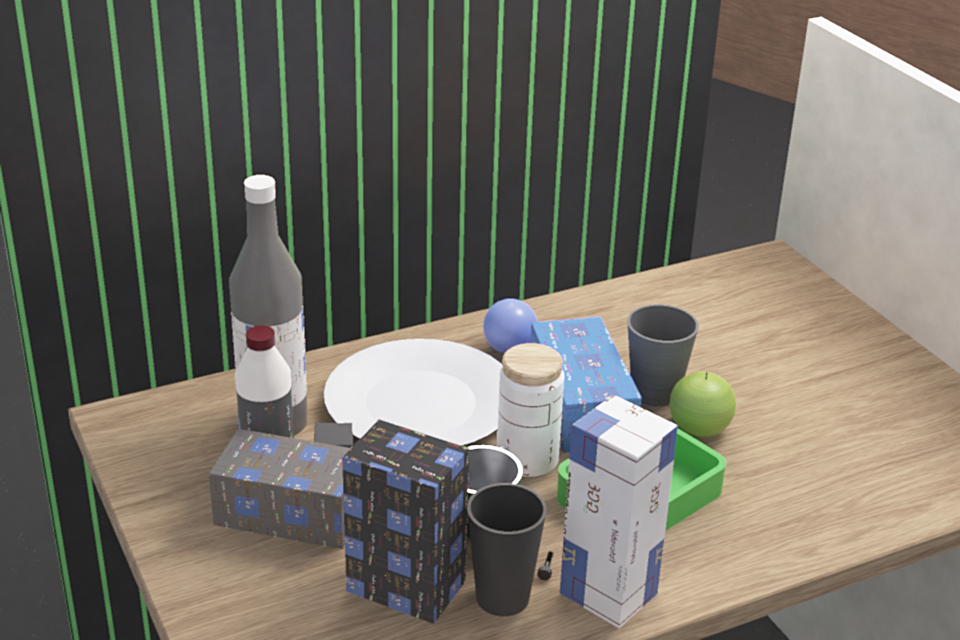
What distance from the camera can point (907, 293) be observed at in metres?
1.827

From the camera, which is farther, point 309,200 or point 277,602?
point 309,200

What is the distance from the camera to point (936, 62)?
366.4 cm

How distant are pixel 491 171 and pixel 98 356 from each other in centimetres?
59.1

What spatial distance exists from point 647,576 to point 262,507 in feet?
1.277

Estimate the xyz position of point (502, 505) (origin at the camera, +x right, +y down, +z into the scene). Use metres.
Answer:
(0.022, 0.177, 1.400)

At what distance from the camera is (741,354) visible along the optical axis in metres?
1.795

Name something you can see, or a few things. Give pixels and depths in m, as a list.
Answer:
- plate [418,389]: 1.708 m
- bolt [545,569]: 1.436 m

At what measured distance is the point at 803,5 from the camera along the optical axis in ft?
12.599

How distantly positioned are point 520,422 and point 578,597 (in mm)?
210

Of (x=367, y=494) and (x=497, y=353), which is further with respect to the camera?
(x=497, y=353)

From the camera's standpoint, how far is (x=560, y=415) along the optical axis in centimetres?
155.7

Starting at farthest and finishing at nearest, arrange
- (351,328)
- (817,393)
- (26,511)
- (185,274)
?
(26,511) → (351,328) → (185,274) → (817,393)

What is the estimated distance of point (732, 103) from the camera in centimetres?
396.7

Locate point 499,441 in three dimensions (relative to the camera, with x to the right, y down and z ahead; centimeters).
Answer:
(2.1, 13.1, 157.4)

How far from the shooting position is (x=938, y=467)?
5.295 feet

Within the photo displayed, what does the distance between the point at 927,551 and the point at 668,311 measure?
0.395 meters

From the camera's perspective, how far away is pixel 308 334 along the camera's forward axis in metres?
2.052
